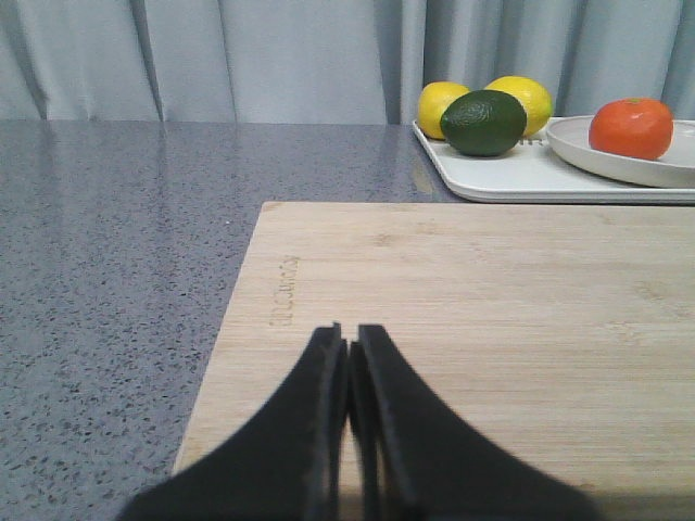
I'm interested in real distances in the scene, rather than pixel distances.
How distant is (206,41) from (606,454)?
0.591 m

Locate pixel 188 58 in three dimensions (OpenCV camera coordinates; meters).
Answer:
(-0.188, -0.209, 0.629)

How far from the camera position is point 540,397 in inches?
7.91

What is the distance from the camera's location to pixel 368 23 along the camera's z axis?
0.630 meters

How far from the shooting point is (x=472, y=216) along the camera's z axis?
365mm

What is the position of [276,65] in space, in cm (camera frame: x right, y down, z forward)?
(-8.8, -20.8, 65.0)

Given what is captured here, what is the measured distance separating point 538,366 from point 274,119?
20.85 inches

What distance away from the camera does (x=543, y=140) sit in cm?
60.6

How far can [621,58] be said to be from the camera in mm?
676

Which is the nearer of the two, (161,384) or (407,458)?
(407,458)

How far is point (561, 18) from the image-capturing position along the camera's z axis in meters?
0.646

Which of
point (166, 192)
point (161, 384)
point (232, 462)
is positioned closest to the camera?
point (232, 462)

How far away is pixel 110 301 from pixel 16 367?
0.058 metres

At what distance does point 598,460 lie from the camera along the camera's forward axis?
175 mm

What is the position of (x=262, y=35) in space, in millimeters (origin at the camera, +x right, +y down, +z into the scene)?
(-102, -240, 637)

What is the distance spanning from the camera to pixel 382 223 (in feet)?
1.145

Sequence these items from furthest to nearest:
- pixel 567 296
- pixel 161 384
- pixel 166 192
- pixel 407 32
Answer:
pixel 407 32 → pixel 166 192 → pixel 567 296 → pixel 161 384

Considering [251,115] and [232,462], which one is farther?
[251,115]

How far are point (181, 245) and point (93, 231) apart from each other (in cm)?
6.7

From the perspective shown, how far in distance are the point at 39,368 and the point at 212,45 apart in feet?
1.591

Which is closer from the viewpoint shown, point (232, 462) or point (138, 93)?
point (232, 462)

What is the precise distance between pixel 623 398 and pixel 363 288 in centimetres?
12.3

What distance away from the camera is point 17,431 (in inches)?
7.90
